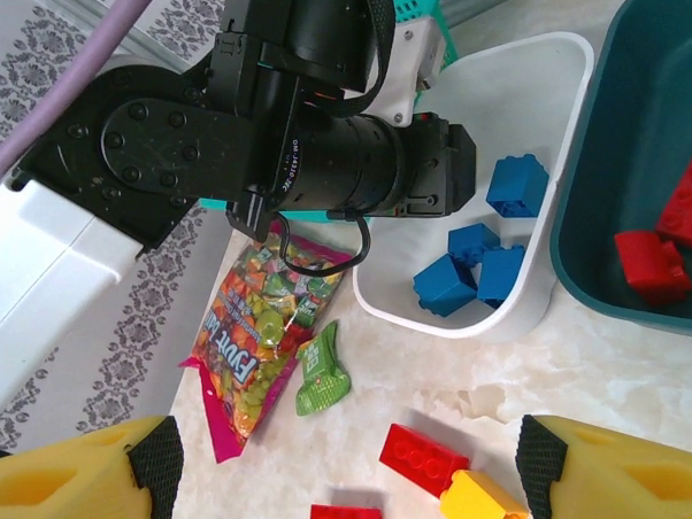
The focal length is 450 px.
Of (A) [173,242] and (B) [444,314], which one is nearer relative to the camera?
(B) [444,314]

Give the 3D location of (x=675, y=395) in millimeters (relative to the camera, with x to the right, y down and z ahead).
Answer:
(190, 79, 255)

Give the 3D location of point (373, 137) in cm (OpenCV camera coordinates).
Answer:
(1.5, -6.7, 25.0)

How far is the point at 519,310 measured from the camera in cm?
29.5

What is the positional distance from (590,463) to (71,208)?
0.18 meters

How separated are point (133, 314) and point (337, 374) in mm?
424

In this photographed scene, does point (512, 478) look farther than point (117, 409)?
No

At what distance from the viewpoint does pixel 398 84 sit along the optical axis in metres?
0.28

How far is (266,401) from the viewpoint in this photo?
49.7 centimetres

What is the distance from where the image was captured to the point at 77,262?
17.6 centimetres

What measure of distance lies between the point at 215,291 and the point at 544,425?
2.270 ft

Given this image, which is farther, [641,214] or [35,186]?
[641,214]

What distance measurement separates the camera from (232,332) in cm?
53.3

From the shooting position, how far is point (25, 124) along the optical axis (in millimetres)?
154

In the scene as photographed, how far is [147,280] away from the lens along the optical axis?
0.73 meters

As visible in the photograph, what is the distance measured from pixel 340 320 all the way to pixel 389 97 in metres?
0.27

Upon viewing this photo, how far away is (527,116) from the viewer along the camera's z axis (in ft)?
1.33

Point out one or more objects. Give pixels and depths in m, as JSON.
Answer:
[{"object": "green sachet", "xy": [323, 379], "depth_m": 0.453}]
